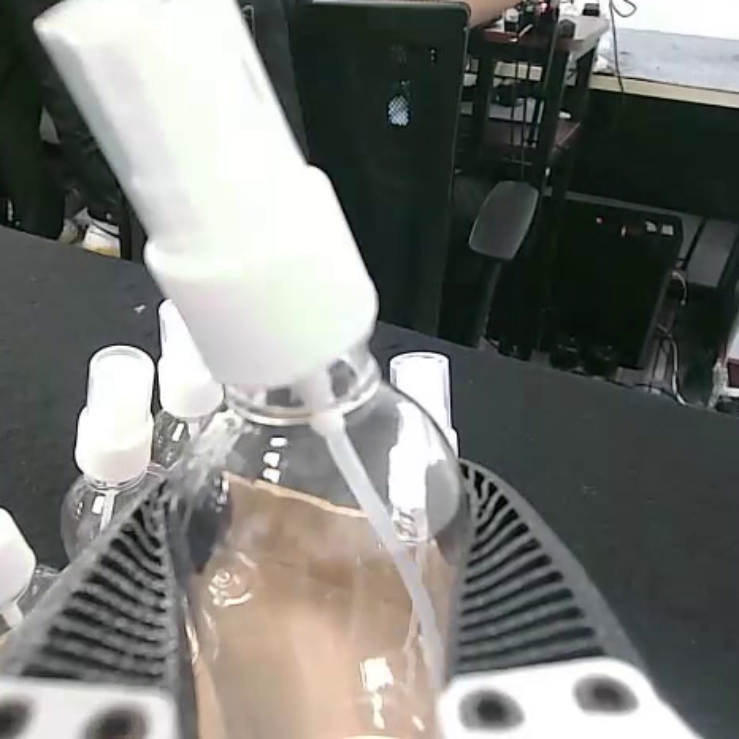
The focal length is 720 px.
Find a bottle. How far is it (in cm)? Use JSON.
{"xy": [116, 421], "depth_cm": 21.8}
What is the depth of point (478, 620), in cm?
9.0
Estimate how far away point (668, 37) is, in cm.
161.9
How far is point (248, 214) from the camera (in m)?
0.087
